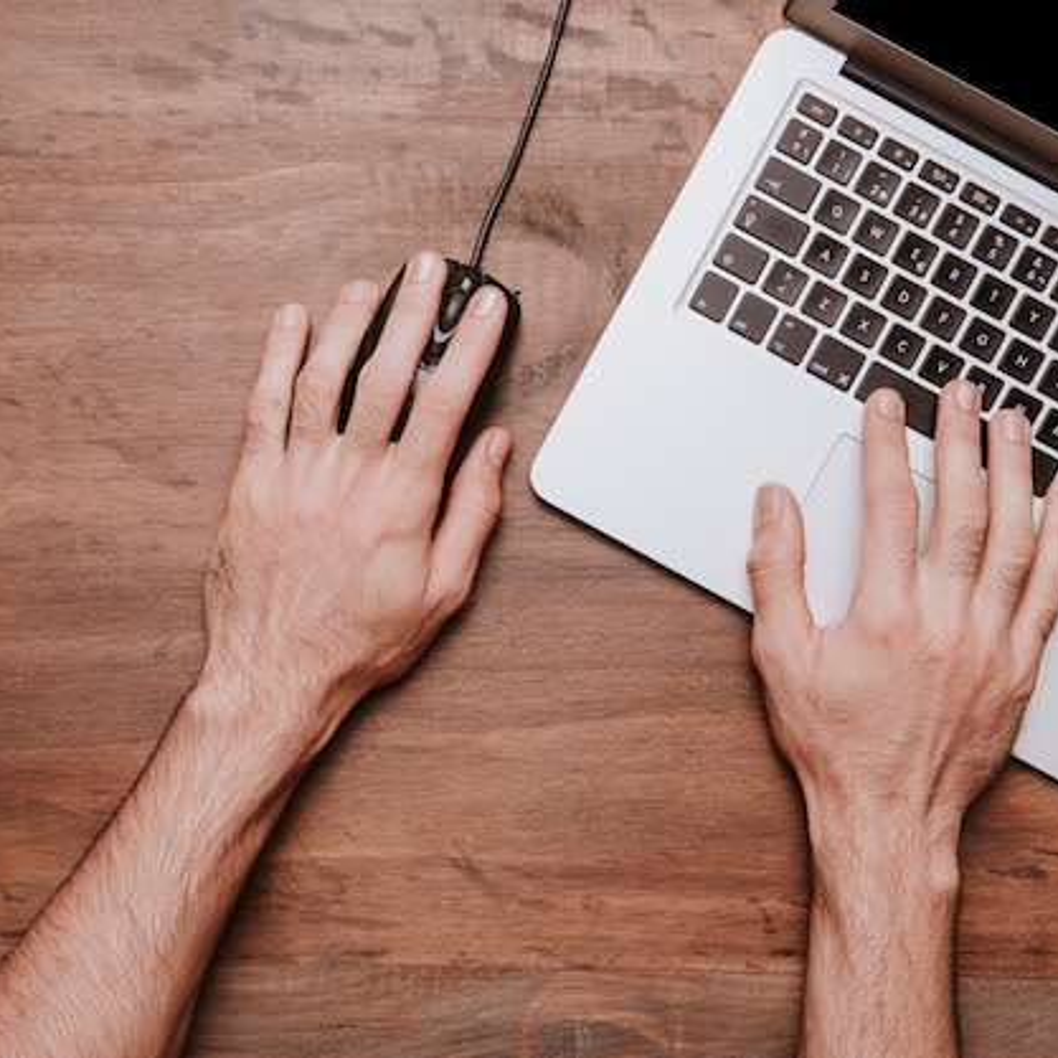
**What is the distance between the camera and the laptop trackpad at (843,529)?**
89.6 centimetres

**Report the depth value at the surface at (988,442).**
88.7 centimetres

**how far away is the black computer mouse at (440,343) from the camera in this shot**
90.3 centimetres

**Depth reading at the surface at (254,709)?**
90.1 centimetres

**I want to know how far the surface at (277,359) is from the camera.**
90.7 centimetres

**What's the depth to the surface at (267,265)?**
91.4 centimetres

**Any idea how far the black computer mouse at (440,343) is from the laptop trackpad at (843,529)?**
18.7 centimetres

